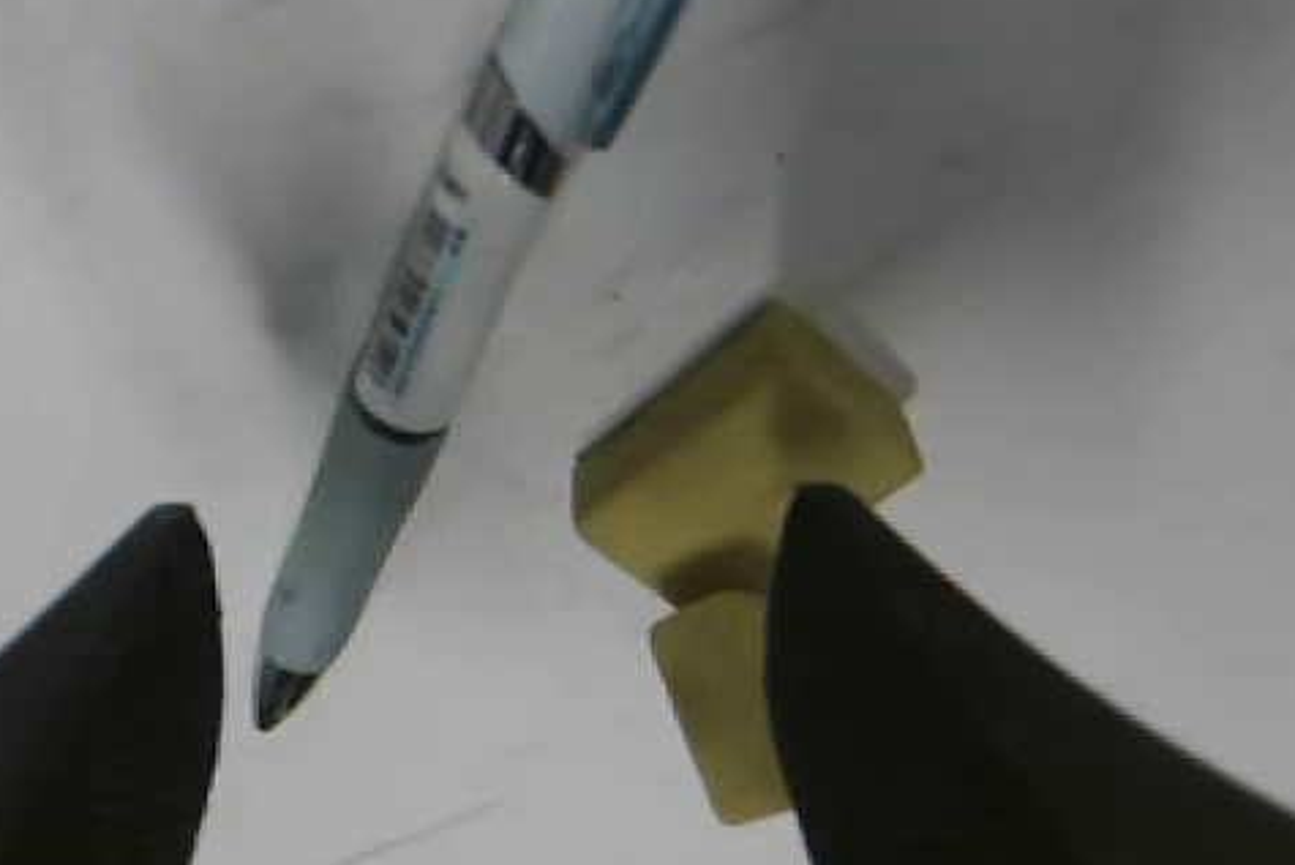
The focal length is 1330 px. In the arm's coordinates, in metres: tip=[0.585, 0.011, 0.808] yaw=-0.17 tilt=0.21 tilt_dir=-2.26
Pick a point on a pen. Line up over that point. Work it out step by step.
Pen: pixel (505, 211)
Spot straight below the gripper: (525, 360)
Error right in the image ≈ -0.002 m
Error up in the image ≈ 0.021 m
Image right, in the arm's axes = (cos(yaw), sin(yaw)) = (cos(-0.17), sin(-0.17)) = (0.986, -0.169)
Image up, in the arm's axes = (-sin(yaw), cos(yaw)) = (0.169, 0.986)
Move = error right * image right + error up * image up = -0.002 * (0.986, -0.169) + 0.021 * (0.169, 0.986) = (0.002, 0.021) m
Target = tip + move = (0.585, 0.011) + (0.002, 0.021) = (0.587, 0.032) m
Length of the move = sqrt(0.002^2 + 0.021^2) = 0.021 m
Lined up already (within 0.02 m)? 0.021 >= 0.02, so no
